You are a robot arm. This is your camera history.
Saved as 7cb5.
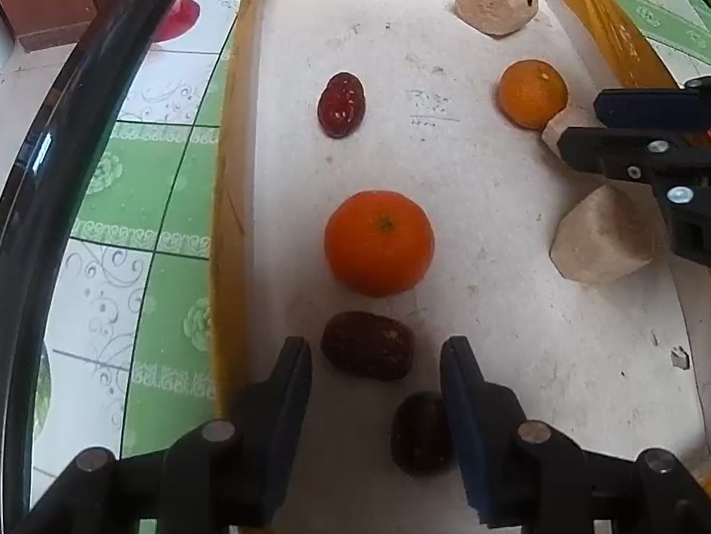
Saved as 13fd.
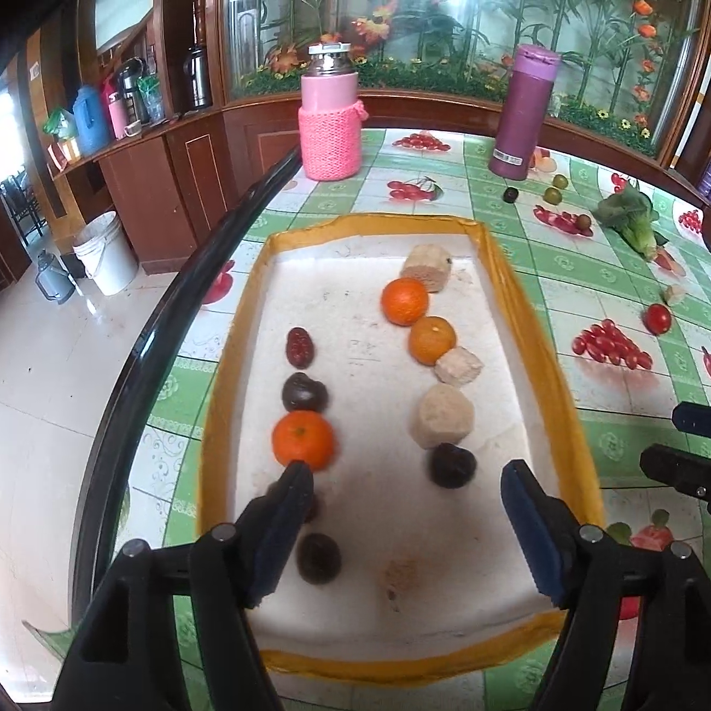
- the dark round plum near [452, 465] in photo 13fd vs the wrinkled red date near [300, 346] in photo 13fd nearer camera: the dark round plum
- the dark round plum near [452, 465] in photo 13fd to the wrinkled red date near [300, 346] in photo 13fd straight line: 120 mm
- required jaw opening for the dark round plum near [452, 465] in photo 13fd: 28 mm
